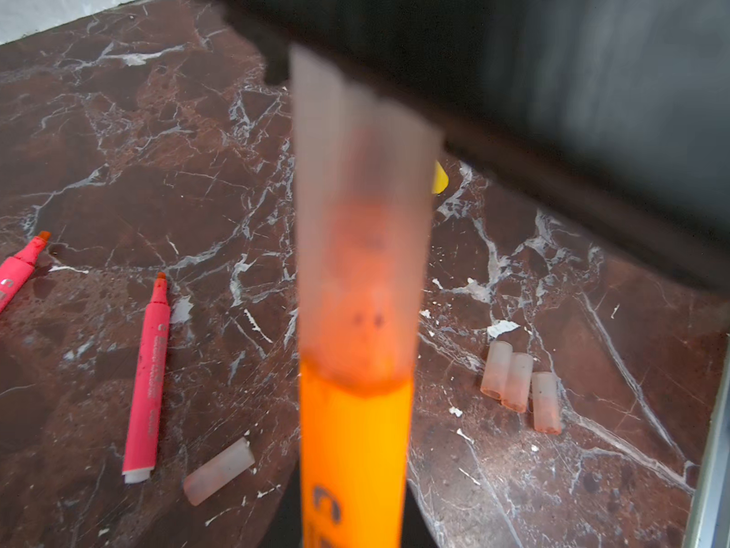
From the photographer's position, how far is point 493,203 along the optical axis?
0.303m

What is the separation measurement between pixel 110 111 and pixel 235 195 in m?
0.161

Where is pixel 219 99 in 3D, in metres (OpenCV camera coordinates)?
(-0.154, -0.172, 0.314)

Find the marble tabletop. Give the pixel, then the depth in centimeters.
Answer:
(112, 156), 26.5 centimeters

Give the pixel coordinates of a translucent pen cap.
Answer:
(359,246)

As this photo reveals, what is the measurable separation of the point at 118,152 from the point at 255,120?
127 mm

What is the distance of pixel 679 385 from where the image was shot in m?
0.249

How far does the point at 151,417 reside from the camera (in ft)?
0.581

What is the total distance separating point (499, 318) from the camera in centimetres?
25.1

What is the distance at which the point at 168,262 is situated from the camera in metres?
0.230

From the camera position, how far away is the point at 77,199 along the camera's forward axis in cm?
24.2

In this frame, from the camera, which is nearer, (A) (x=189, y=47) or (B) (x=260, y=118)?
(B) (x=260, y=118)

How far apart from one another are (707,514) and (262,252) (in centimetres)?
34.7

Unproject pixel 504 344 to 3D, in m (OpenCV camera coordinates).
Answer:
(0.100, 0.048, 0.228)

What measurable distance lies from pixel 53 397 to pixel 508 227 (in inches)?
14.32

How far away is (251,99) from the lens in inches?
12.63

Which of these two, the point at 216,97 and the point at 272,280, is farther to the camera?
the point at 216,97

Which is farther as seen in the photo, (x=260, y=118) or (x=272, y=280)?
(x=260, y=118)

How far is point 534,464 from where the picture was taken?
0.207 m
